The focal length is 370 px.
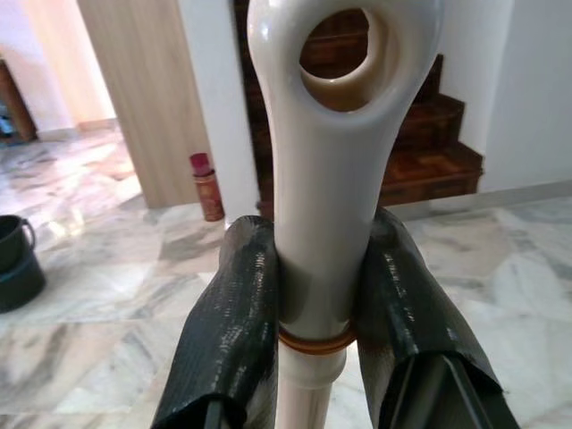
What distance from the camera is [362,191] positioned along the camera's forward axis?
0.068 m

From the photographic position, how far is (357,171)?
6.5 centimetres

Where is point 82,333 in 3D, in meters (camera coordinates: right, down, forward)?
(-0.629, 0.372, 1.118)

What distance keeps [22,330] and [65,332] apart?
0.155 metres

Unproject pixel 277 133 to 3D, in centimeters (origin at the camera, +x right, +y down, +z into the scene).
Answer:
(-0.2, -1.4, 6.5)

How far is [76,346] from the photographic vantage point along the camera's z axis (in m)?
1.078

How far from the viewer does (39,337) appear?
1.124 meters

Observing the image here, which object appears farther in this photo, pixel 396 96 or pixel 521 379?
pixel 521 379

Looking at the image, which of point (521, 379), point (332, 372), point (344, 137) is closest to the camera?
point (344, 137)

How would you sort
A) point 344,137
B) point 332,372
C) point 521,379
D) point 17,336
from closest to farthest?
1. point 344,137
2. point 332,372
3. point 521,379
4. point 17,336

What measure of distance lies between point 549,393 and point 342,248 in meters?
1.046

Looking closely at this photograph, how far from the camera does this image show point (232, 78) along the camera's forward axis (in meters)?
1.114

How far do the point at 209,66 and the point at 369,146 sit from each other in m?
1.141

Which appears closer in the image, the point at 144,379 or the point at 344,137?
the point at 344,137

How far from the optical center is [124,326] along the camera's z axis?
112.5 cm

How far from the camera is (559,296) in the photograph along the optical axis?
3.453ft

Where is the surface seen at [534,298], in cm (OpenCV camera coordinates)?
(71.3, 24.7, 105.2)

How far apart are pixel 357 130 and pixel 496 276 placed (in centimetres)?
127.9

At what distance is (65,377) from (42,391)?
55 mm

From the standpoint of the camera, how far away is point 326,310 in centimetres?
8.3

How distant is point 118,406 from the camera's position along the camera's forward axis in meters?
0.901

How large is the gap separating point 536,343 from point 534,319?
0.269 feet

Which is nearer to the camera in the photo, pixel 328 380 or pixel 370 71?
pixel 370 71
